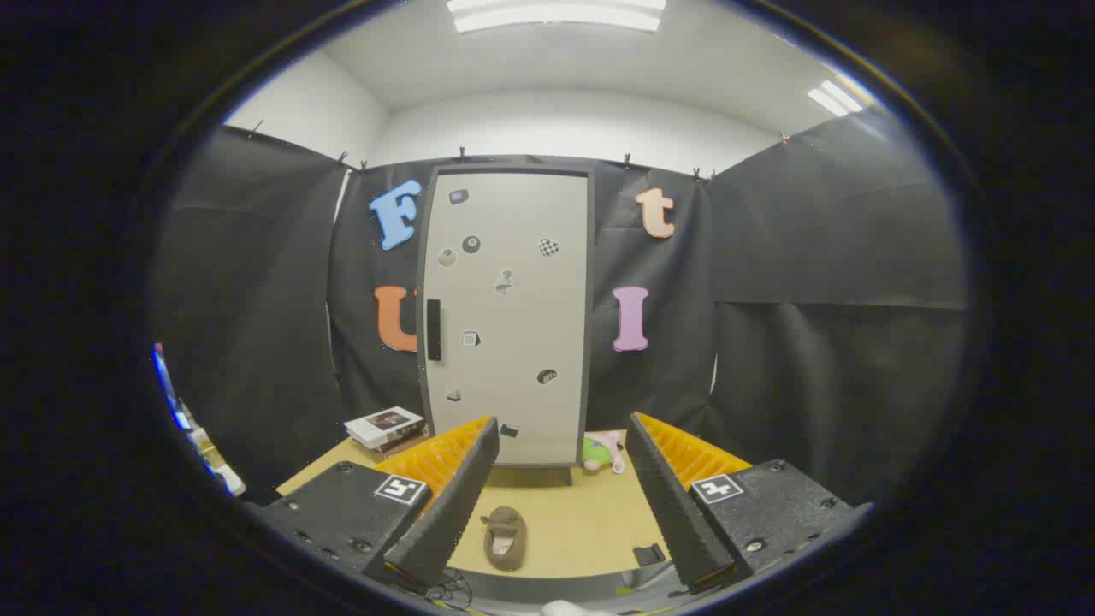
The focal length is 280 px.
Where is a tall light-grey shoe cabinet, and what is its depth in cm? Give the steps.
Location: (507, 316)
Endpoints: (422, 314), (585, 320)
Apparent size = sqrt((585 - 422)^2 + (320 - 314)^2) = 163 px
Real size: about 36.6 cm
Depth = focal length * real size / apparent size = 280 * 36.6 / 163 = 62.9 cm
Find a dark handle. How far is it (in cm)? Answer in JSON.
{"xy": [434, 328], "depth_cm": 57.3}
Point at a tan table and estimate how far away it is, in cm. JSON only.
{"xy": [591, 513], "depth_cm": 51.2}
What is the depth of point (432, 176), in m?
0.564
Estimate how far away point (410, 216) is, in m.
1.059
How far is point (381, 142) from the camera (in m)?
1.111
